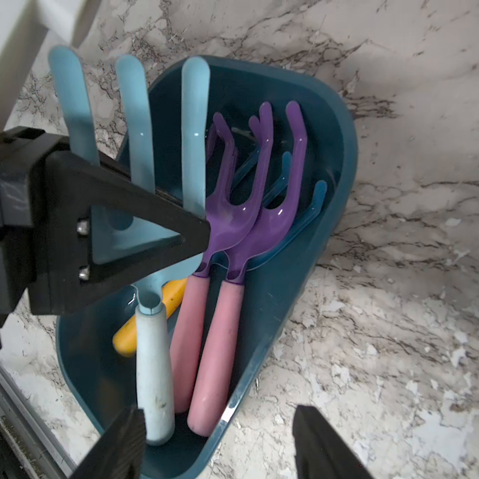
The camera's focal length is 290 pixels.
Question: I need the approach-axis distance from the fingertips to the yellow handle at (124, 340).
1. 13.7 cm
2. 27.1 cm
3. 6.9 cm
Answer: 1

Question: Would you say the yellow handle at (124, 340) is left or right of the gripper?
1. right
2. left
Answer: 2

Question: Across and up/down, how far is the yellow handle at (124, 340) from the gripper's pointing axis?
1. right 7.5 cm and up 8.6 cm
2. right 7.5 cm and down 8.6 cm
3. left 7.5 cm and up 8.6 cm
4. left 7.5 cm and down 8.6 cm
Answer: 4

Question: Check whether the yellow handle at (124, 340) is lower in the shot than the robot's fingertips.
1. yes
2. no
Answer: 2

